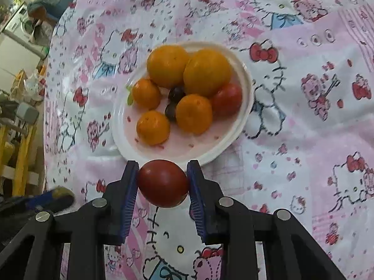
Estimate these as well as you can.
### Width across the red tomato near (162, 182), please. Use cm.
3

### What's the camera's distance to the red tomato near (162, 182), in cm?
11

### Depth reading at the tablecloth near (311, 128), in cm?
16

